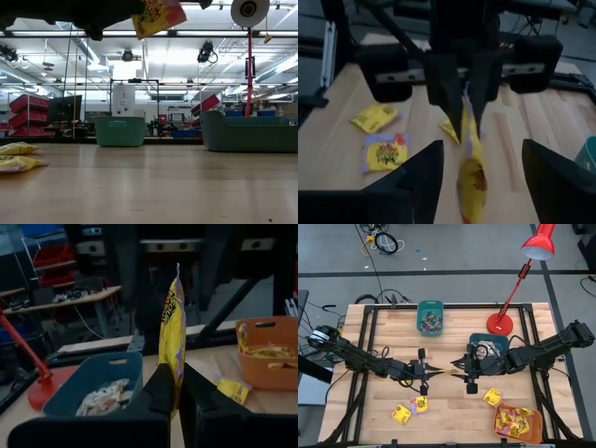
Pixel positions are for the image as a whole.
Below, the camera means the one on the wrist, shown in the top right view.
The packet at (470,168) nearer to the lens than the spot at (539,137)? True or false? true
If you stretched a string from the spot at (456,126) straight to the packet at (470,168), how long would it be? 6.9cm
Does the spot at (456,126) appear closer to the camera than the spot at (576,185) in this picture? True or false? false
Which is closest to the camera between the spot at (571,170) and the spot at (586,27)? the spot at (571,170)
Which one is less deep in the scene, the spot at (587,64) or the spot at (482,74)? the spot at (482,74)
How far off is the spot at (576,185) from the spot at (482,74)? 12.8cm
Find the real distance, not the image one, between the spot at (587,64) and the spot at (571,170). 331.0cm
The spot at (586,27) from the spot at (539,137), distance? 457.4cm
